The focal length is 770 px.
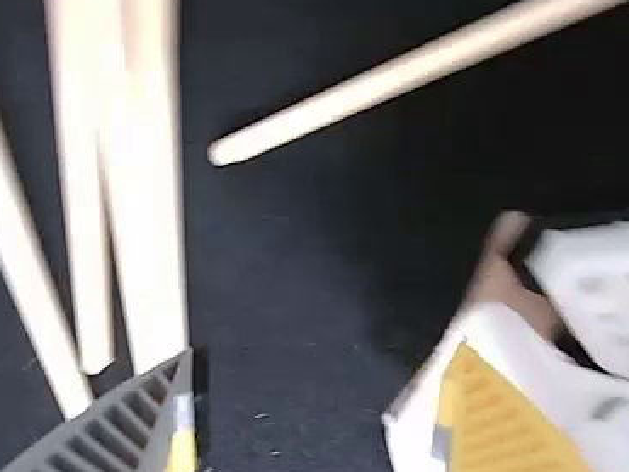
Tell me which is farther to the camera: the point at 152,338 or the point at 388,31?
the point at 152,338

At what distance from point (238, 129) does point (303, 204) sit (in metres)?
0.023

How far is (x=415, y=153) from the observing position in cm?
17.5

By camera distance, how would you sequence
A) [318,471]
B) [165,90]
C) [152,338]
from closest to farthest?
[165,90] → [152,338] → [318,471]

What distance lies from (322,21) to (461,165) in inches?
1.80

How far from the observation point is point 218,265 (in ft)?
0.592

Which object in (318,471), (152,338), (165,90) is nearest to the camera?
(165,90)

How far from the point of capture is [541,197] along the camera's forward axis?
0.604ft

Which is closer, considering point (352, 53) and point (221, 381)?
point (352, 53)

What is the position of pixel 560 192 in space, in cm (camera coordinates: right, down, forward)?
(5.6, -1.0, 18.4)

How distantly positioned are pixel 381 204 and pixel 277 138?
0.096 ft

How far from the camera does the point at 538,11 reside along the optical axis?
0.165 m

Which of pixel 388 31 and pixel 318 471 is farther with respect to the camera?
pixel 318 471

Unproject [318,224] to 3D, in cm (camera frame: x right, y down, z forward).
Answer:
(0.1, -0.3, 17.9)

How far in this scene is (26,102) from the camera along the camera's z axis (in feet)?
0.518

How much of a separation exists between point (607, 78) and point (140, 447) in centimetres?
12.8

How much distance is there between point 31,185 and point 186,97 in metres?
0.040

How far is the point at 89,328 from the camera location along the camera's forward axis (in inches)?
7.20

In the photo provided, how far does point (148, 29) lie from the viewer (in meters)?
0.155

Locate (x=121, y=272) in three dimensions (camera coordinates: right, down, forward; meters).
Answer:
(-0.045, 0.009, 0.178)

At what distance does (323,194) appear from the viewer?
176mm

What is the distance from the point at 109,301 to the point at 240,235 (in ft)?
0.117

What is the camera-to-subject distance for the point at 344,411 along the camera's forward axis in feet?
0.671
